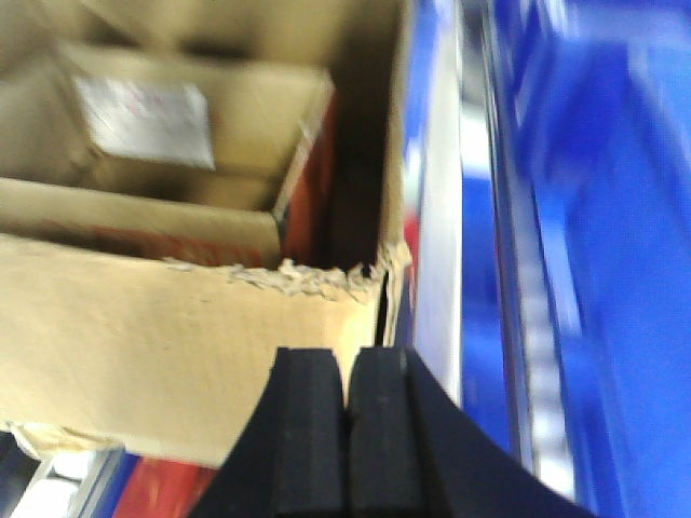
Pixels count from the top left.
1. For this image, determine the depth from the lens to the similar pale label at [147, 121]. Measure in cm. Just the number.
43.8
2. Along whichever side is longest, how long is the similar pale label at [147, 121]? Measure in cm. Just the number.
10.7
